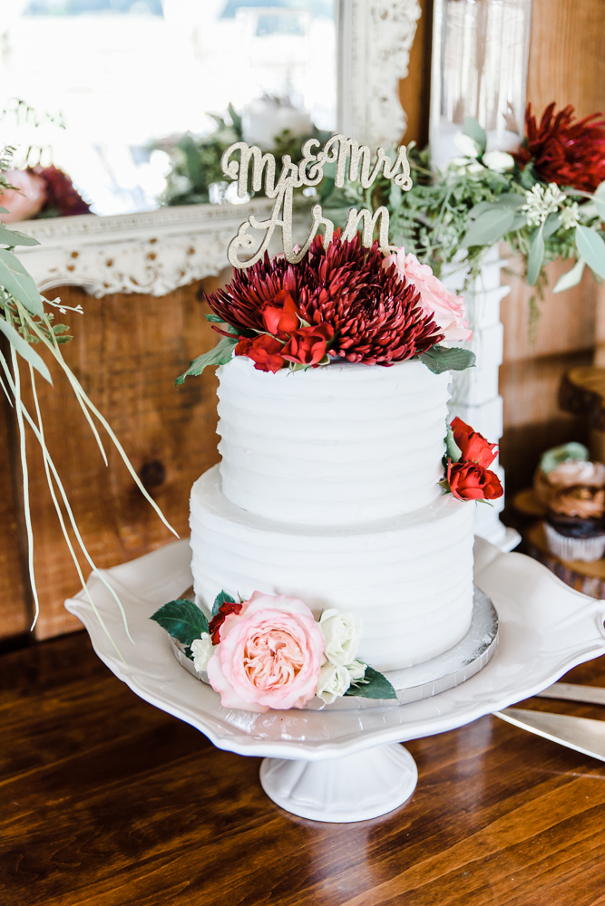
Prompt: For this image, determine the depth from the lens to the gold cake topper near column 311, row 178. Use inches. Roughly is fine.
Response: 35in, roughly.

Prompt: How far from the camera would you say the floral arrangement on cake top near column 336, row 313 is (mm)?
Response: The floral arrangement on cake top near column 336, row 313 sits about 846mm away.

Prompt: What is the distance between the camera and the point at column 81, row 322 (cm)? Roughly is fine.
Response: Its depth is about 118cm.

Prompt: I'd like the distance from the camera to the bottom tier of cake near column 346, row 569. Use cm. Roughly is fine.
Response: The depth is 87cm.

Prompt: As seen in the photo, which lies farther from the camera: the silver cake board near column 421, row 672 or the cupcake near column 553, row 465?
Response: The cupcake.

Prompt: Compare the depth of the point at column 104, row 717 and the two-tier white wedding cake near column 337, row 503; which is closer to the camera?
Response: Should be the two-tier white wedding cake near column 337, row 503.

